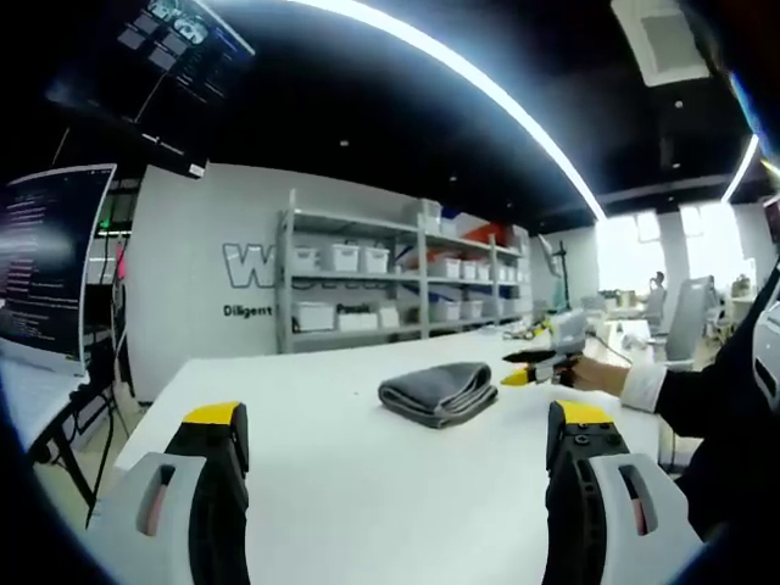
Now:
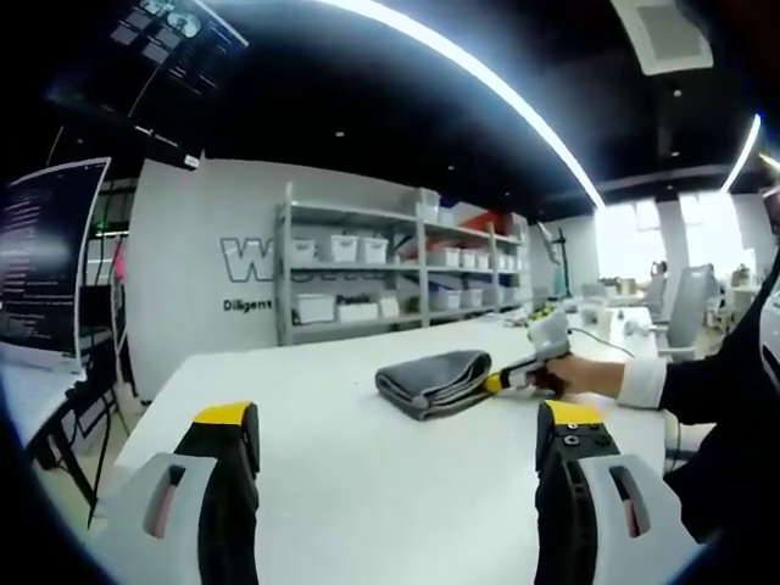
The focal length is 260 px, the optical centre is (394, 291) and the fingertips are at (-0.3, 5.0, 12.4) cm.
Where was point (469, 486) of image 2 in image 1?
[473, 494]
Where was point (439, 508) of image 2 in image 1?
[441, 515]
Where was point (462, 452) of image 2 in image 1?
[466, 461]
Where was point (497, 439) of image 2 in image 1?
[500, 449]
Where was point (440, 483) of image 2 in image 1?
[444, 490]
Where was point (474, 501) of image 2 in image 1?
[478, 508]
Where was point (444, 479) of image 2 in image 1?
[448, 486]
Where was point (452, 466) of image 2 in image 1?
[456, 474]
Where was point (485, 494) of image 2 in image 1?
[489, 501]
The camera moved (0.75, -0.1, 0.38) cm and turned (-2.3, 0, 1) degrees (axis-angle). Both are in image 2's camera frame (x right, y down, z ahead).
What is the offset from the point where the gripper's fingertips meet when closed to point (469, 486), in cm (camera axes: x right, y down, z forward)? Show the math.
In image 1: (473, 494)
Lens distortion: too large to triangulate
Depth by eye ≈ 19.9 cm
Right of the camera ≈ 7.6 cm
Down from the camera ≈ 19.8 cm
From the fingertips = (right, down, depth) - fingertips = (7.6, 19.8, 19.9) - (-0.3, 5.0, 12.4) = (7.9, 14.8, 7.5) cm
Between the fingers? no
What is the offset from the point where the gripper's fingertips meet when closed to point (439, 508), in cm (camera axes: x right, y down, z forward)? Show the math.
In image 1: (441, 515)
Lens distortion: too large to triangulate
Depth by eye ≈ 17.2 cm
Right of the camera ≈ 4.1 cm
Down from the camera ≈ 19.8 cm
From the fingertips = (right, down, depth) - fingertips = (4.1, 19.8, 17.2) - (-0.3, 5.0, 12.4) = (4.4, 14.8, 4.8) cm
Between the fingers? no
